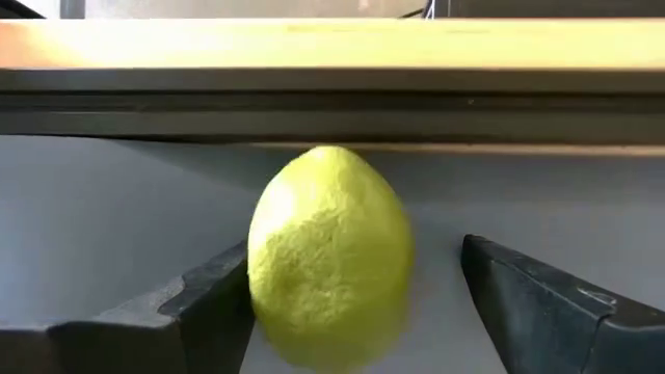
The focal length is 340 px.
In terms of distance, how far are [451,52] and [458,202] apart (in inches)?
1.87

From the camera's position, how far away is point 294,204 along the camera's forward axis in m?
0.078

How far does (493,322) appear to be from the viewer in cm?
8.9

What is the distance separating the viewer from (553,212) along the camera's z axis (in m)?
0.112

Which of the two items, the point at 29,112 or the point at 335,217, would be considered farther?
the point at 29,112

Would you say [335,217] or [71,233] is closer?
[335,217]

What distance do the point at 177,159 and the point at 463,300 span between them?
11.1 cm

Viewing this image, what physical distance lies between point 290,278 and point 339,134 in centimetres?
4.8

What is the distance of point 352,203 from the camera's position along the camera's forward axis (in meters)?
0.077

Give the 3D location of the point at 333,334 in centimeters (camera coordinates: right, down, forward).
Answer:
(-0.1, 3.2, 7.5)

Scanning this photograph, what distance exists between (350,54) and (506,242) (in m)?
0.081

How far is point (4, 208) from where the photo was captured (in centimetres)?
12.3

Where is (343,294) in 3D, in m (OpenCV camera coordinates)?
(0.002, 0.023, 0.074)

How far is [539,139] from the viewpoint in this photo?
103 mm

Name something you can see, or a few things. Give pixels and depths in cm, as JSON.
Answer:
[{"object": "light-green lime", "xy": [330, 255], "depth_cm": 7.5}]

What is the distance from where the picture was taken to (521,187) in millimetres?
112

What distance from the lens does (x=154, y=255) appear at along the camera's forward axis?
118 mm
